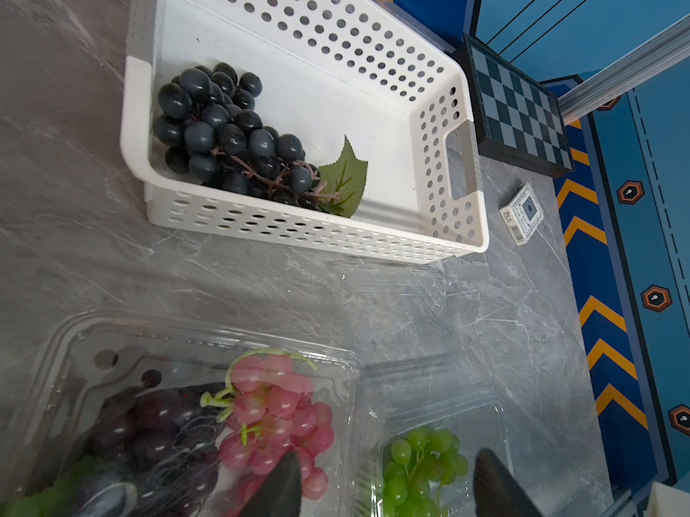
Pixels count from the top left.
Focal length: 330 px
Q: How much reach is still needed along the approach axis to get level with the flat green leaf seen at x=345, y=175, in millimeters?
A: Around 236 millimeters
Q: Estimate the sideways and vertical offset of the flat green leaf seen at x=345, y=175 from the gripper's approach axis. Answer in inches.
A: Left 1.6 inches and up 1.3 inches
